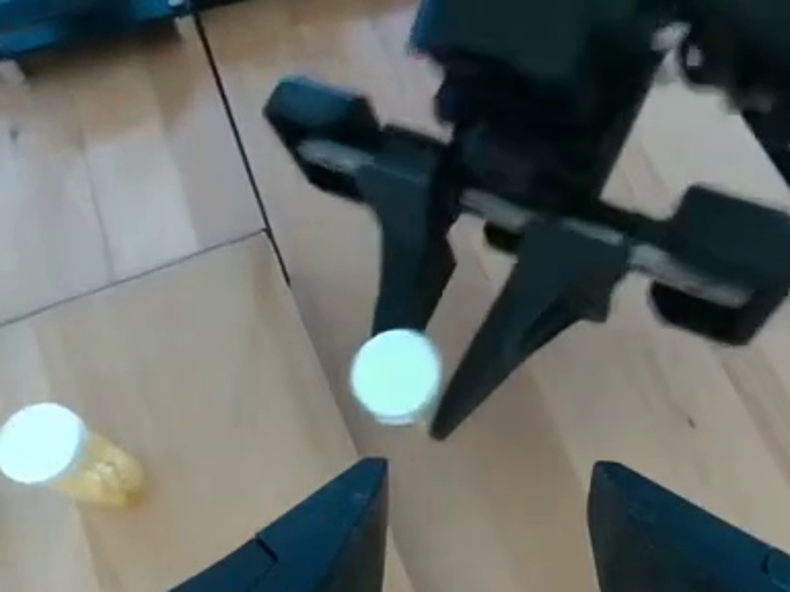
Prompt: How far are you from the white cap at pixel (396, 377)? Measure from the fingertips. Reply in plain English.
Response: Distance from the fingertips to the white cap at pixel (396, 377): 3.7 inches.

